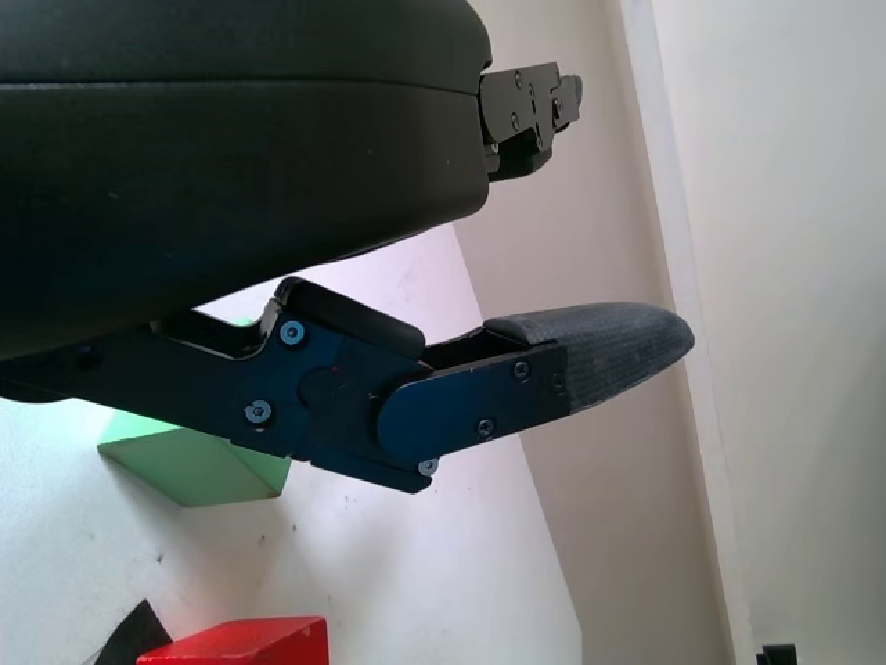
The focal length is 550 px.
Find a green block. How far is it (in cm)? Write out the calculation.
Location: (195, 467)
Endpoints: (100, 443), (279, 494)
Size in the image = √((279 − 100)² + (494 − 443)²) = 186 px
True size ≈ 5.8 cm
Distance from the camera = focal length × true size / size in the image = 550 × 5.8 / 186 = 17.2 cm
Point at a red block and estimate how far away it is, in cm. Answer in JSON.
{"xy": [296, 640], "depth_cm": 17.7}
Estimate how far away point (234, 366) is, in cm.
7.7
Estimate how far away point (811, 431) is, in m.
0.639
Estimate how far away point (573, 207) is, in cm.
57.1
